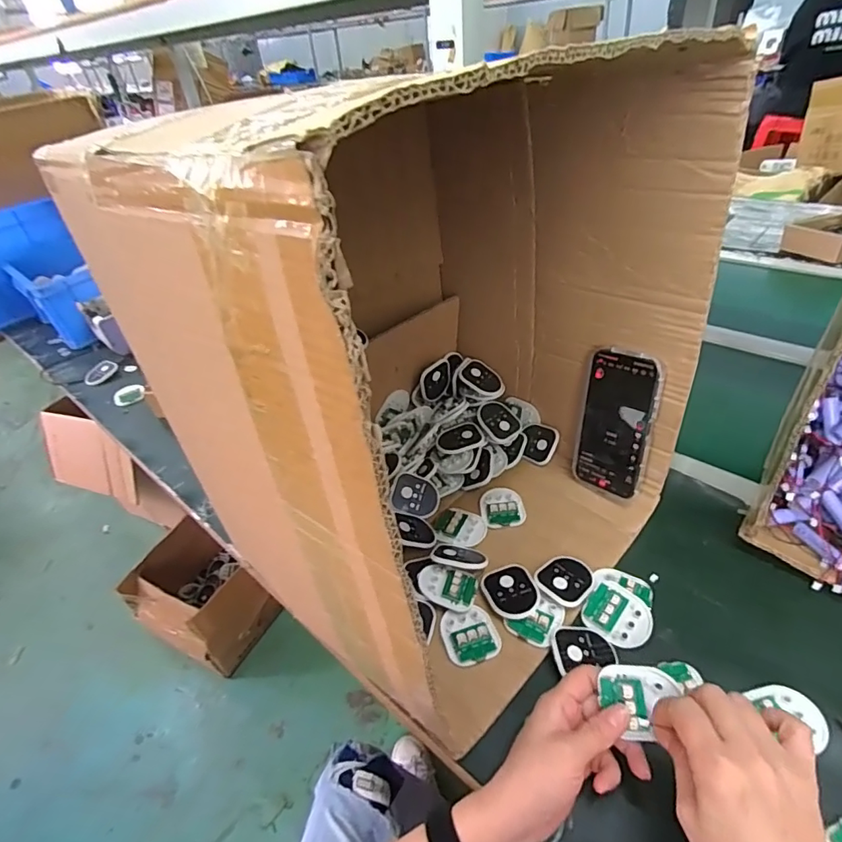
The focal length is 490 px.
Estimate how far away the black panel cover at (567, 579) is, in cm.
49.0
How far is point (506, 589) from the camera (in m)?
0.478
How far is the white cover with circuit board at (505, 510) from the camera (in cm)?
57.4
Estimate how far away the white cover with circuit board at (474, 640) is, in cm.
45.5
